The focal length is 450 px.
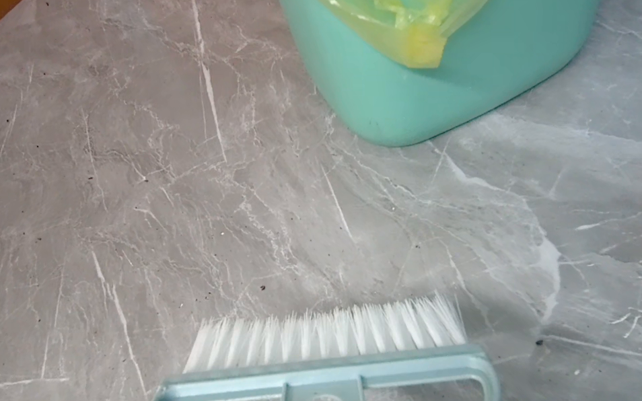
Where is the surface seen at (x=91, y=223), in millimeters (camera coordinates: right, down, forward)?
(-176, 18, 351)

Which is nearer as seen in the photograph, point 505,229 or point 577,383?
point 577,383

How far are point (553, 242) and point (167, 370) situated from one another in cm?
22.4

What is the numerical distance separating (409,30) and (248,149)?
0.17m

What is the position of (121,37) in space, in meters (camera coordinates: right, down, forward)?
(-0.218, -0.164, 0.520)

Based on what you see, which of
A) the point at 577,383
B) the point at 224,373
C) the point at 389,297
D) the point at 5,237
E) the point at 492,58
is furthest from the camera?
the point at 5,237

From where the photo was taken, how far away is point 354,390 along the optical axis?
5.17 inches

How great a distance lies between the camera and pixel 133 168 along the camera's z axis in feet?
1.23

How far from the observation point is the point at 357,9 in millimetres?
209

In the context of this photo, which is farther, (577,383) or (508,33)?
(508,33)

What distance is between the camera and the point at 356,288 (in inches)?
9.96

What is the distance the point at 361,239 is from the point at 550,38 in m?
0.16

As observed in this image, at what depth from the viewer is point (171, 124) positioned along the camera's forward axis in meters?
0.40

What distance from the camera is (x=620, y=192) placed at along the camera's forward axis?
0.25 m

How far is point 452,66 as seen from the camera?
258 mm

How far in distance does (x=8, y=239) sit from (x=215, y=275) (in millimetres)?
202

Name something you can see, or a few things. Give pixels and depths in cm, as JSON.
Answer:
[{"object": "brush", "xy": [326, 376], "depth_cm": 13.8}]

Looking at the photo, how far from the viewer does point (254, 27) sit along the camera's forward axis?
0.45 metres
